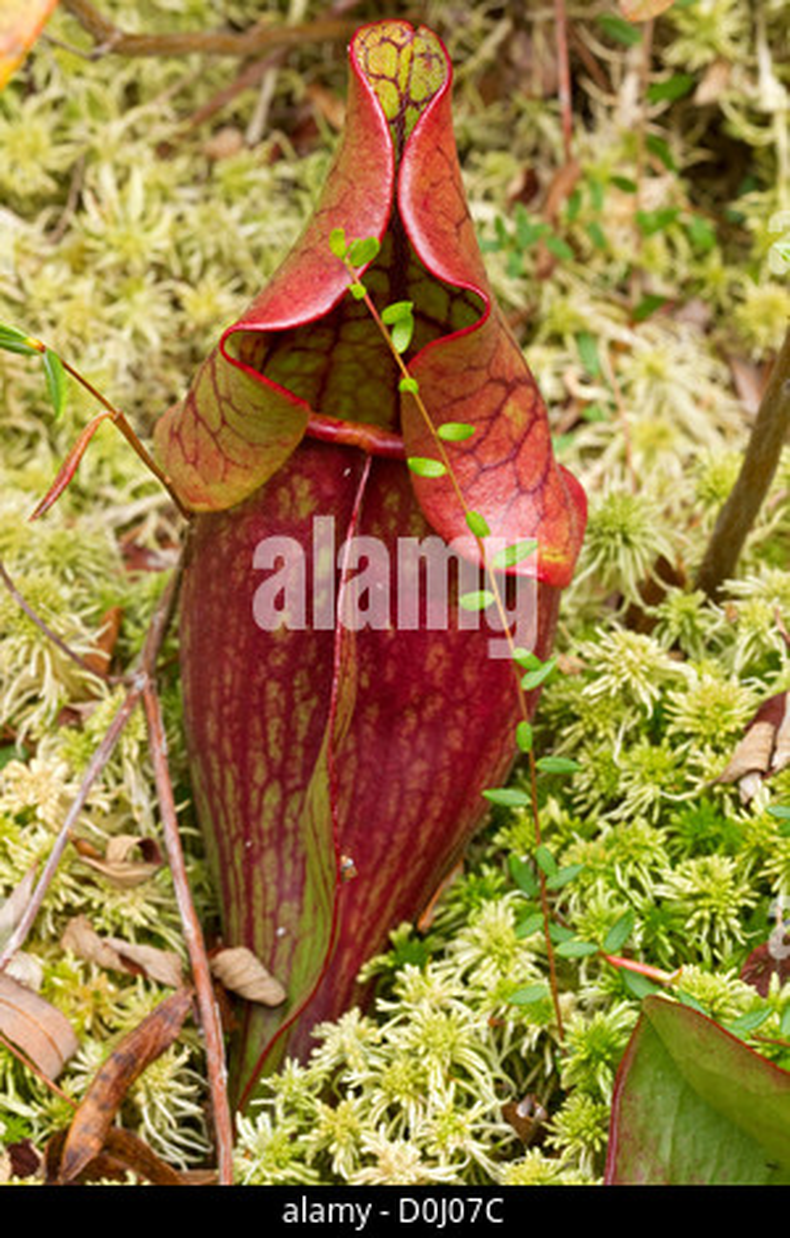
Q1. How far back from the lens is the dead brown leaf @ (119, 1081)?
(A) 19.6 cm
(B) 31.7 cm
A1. (B)

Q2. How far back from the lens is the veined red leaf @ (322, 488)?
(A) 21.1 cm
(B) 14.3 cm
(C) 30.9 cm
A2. (C)

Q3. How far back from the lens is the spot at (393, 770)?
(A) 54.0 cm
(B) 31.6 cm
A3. (B)

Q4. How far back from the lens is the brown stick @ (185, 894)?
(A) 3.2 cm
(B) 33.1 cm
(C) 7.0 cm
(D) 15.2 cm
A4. (B)

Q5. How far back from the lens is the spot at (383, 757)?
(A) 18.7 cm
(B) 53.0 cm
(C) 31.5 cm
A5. (C)

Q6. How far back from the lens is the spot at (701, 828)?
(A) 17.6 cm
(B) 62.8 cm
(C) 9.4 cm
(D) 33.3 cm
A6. (D)

